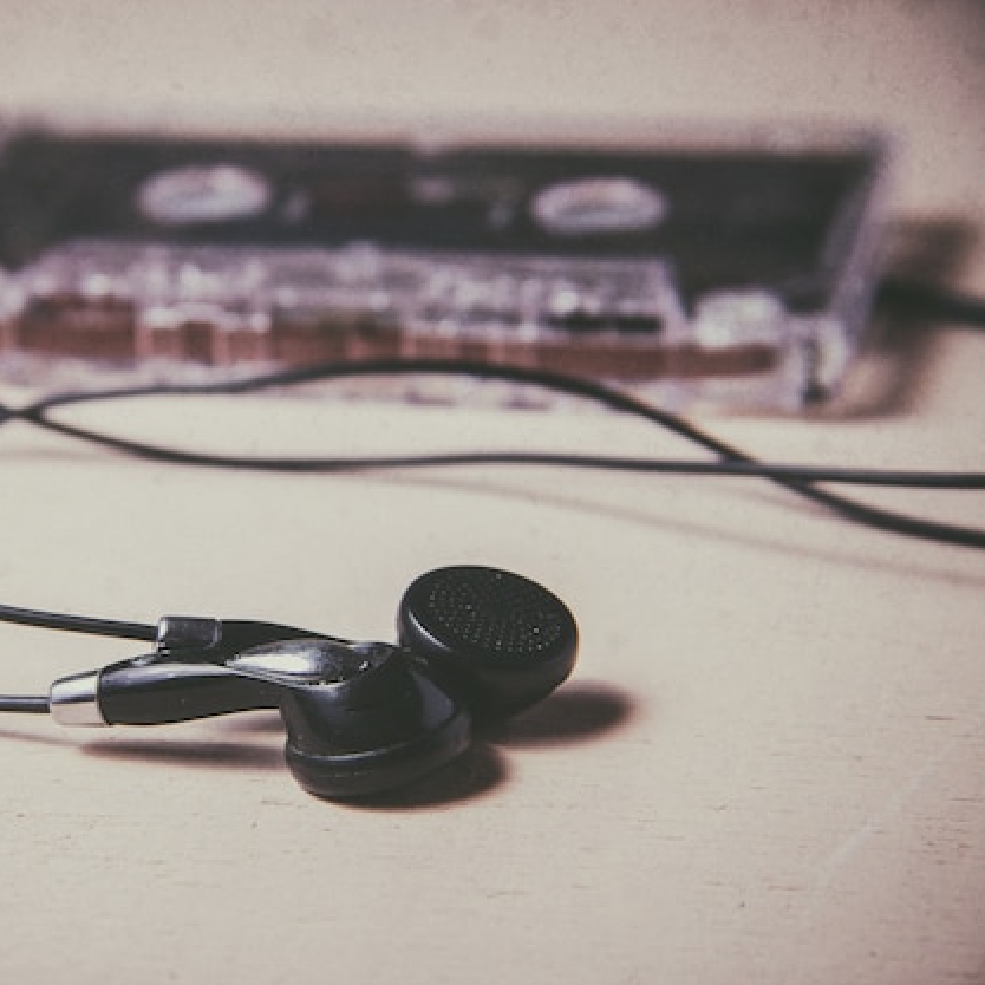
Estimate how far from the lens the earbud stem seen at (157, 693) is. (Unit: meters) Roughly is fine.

roughly 0.16 m

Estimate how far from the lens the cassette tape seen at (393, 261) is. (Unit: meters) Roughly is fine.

roughly 0.23 m

